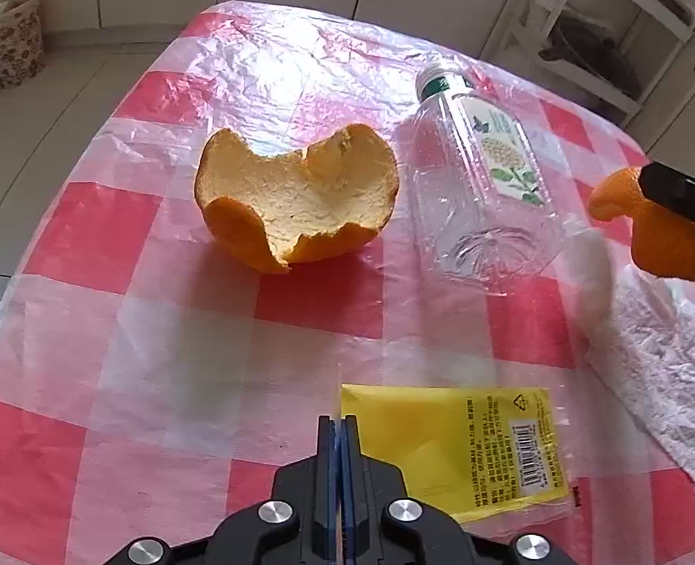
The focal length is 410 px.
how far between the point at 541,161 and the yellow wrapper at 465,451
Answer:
Approximately 243 millimetres.
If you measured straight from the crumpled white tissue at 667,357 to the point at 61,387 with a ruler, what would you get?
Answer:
Approximately 343 millimetres.
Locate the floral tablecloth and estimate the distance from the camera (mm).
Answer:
I'd need a view that shows the floral tablecloth, and this one doesn't.
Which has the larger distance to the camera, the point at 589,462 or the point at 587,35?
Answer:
The point at 587,35.
